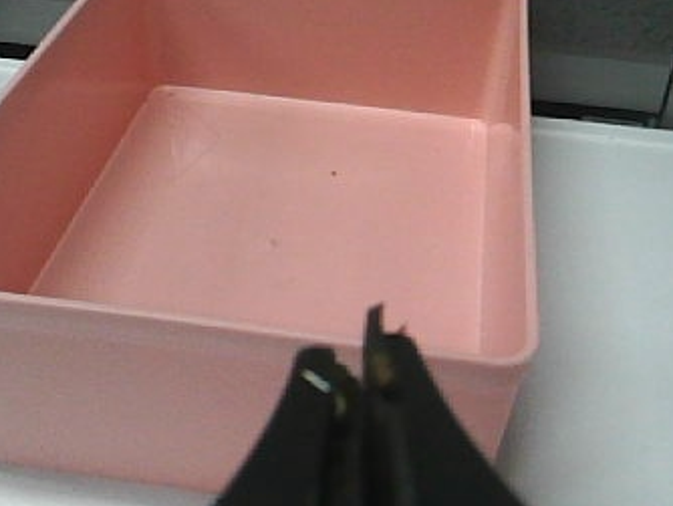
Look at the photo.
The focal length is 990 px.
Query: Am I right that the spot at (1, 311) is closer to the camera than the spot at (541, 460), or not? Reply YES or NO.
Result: YES.
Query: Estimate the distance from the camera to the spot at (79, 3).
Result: 512 millimetres.
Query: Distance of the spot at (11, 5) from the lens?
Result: 641 millimetres.
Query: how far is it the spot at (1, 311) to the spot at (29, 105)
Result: 150 millimetres.
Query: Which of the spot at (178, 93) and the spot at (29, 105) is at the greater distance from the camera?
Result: The spot at (178, 93).
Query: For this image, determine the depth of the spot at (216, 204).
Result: 544 millimetres.
